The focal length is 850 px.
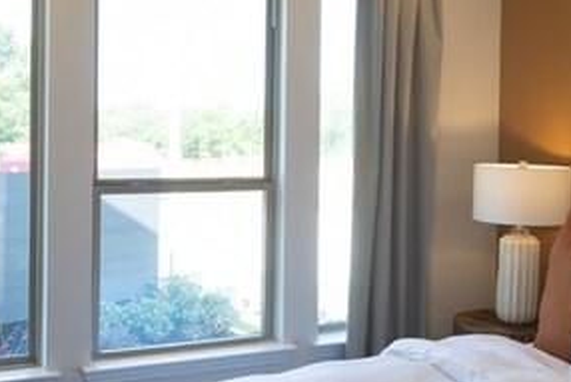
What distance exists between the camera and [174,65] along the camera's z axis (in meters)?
3.72

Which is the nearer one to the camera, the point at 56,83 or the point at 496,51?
the point at 56,83

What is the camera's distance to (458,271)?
422 cm

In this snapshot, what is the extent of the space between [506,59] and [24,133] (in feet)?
7.66

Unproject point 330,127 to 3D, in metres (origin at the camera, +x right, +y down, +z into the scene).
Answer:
(0.21, -0.30, 4.02)

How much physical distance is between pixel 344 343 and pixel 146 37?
1642 millimetres

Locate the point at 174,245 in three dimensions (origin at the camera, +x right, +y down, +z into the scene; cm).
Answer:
(-49, 24, 373)

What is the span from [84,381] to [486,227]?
210cm

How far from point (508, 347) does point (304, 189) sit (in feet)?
4.12

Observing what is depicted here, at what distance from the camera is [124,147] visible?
362 centimetres

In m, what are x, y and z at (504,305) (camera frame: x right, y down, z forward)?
(0.98, 0.51, 3.77)

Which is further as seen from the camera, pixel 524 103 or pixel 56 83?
pixel 524 103

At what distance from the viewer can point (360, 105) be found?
383 cm

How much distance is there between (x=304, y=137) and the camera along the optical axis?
3831 millimetres

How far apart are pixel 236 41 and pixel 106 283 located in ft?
3.97

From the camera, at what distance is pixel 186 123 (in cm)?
375

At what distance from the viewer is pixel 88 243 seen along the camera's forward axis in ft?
11.3

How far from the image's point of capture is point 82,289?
3.43 meters

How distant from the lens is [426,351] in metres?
2.87

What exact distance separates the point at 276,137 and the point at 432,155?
73 cm
